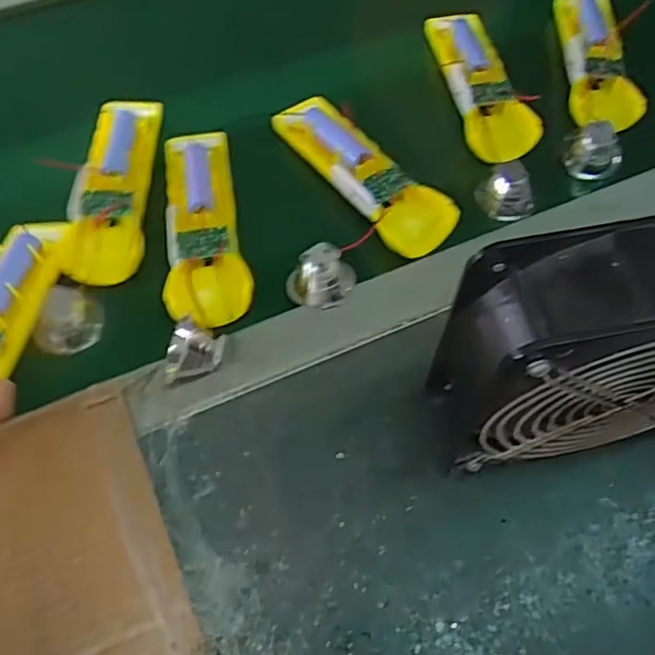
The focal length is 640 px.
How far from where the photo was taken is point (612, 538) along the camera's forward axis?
33.9 cm

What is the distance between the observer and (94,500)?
344 mm

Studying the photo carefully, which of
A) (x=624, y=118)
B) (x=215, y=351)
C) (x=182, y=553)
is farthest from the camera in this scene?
(x=624, y=118)

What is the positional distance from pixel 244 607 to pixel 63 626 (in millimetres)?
89

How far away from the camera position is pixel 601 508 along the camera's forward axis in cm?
34.7

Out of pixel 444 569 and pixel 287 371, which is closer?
pixel 444 569

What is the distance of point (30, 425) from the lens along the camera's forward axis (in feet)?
1.197

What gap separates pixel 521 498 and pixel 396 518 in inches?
2.77

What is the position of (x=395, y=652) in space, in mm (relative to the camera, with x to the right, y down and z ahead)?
(34, 162, 314)

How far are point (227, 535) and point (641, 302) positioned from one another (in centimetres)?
23.3

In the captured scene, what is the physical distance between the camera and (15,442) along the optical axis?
1.177 feet

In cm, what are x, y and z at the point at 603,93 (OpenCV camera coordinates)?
(19.4, -16.4, 45.3)

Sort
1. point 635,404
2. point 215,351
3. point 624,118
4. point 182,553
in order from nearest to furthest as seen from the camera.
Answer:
point 635,404, point 182,553, point 215,351, point 624,118

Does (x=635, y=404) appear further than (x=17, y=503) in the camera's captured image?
No

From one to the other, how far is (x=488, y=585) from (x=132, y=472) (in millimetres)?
200

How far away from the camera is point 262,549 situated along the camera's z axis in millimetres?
338

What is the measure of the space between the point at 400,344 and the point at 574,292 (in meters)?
0.142

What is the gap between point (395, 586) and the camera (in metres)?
0.329

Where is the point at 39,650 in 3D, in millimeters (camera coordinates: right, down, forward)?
(-140, 157, 308)

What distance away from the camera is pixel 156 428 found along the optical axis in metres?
0.365

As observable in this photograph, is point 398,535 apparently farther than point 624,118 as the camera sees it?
No

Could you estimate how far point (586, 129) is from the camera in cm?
43.2

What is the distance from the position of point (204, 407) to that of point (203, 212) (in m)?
0.127
